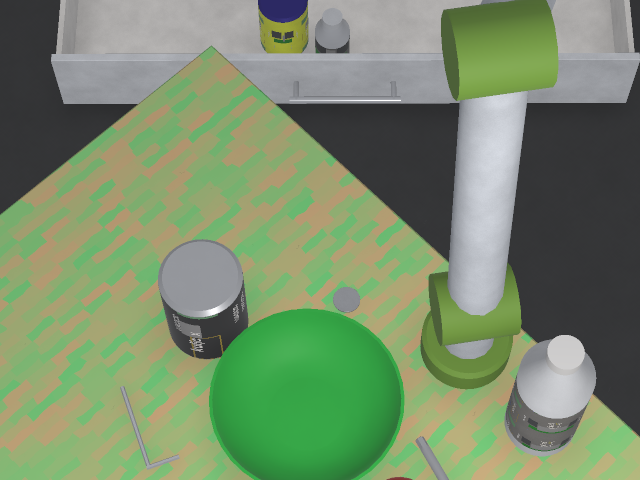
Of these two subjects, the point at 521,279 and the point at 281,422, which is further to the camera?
the point at 521,279

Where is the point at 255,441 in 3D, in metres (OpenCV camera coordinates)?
(-0.058, 0.180, 1.416)

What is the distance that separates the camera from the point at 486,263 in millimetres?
1271

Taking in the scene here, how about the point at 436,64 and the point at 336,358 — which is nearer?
the point at 336,358

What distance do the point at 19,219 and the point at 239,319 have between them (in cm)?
25.8

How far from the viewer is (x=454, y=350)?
1.412 meters

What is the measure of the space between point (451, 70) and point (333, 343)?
16.55 inches

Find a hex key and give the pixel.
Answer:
(139, 436)

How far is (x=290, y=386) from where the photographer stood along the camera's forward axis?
1443 millimetres

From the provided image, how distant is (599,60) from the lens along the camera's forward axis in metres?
2.282

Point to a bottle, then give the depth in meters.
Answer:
[549, 396], 1.300 meters

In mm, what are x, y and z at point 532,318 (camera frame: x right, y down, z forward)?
(303, 112, 2260)

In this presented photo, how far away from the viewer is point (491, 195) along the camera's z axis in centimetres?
119.3

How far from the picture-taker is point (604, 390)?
87.14 inches

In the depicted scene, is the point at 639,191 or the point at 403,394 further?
the point at 639,191

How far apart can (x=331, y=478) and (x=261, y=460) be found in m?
0.065

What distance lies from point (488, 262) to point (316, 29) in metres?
1.136

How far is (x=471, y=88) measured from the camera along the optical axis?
1.072 m

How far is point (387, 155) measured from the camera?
237.3cm
